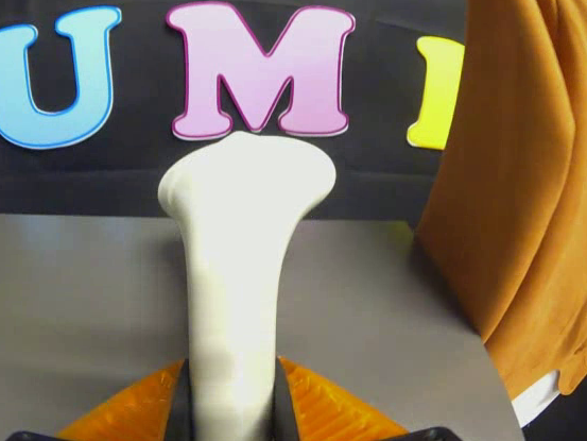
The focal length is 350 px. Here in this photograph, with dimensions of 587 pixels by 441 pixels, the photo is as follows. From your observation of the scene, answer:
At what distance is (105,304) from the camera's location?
0.776ft

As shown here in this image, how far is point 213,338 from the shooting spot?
12.1cm

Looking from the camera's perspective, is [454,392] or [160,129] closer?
[454,392]

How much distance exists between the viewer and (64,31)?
471mm

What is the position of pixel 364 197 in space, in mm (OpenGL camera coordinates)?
(175, 64, -833)

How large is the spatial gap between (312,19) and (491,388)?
730 millimetres

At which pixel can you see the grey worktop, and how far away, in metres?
[15, 324], 0.197 metres

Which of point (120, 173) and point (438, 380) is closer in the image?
point (438, 380)

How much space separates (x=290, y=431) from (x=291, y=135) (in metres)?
0.696

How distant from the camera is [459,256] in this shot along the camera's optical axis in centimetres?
27.1

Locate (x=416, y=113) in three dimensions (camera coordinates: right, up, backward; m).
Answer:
(0.302, 0.287, -0.758)

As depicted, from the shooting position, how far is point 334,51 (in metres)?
0.646

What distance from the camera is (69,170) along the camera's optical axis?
0.634 m

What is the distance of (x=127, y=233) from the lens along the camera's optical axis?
1.024ft

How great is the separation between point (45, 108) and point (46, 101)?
0.019 metres

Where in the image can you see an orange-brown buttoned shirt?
[556, 143]

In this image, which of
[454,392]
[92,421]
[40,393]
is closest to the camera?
[92,421]

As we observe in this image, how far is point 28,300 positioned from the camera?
22.2 centimetres

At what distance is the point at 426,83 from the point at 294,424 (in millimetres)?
843
